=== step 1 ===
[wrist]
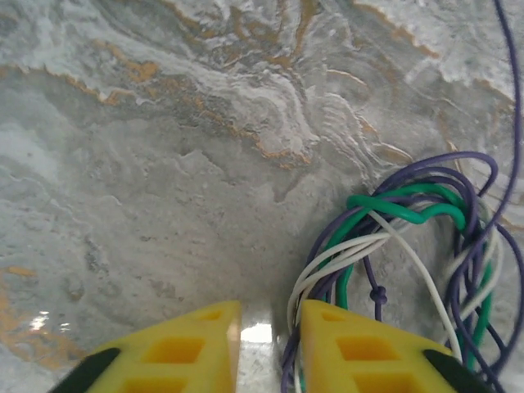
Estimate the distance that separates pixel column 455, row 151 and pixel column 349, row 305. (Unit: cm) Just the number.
6.6

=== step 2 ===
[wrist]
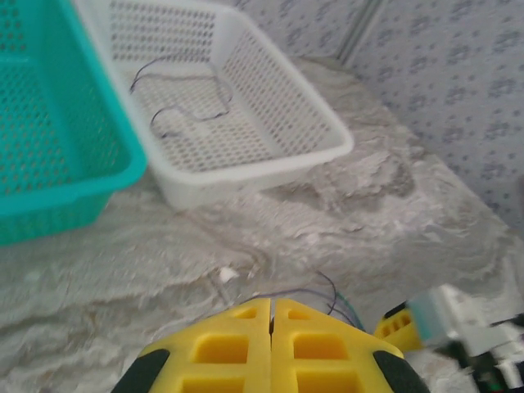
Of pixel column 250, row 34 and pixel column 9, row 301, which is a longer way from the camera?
pixel column 250, row 34

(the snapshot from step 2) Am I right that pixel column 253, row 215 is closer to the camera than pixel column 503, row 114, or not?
yes

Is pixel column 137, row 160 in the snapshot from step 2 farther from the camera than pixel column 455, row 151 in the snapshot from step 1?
yes

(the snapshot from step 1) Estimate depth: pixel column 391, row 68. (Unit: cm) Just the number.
10.2

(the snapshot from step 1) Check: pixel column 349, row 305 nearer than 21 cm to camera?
yes

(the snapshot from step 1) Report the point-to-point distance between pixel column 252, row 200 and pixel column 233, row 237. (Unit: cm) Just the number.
1.3

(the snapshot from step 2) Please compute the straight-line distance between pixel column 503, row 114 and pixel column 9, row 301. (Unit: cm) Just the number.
84.6

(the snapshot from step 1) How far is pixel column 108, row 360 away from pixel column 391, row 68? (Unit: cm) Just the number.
10.9

